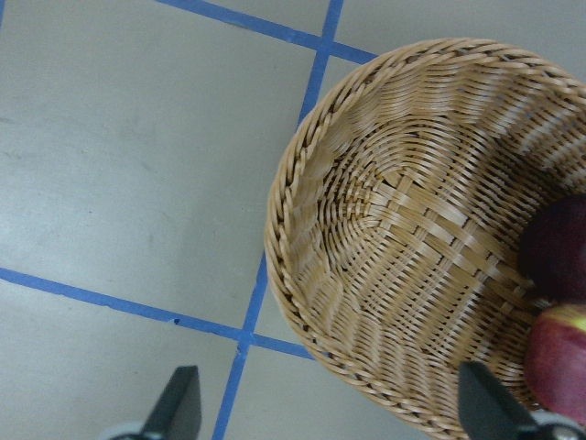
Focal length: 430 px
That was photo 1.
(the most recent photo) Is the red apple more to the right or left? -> right
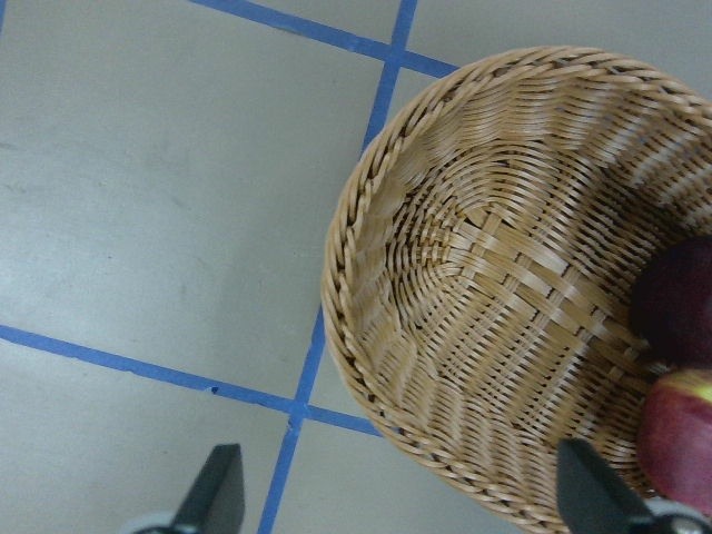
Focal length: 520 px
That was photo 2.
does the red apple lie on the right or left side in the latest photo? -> right
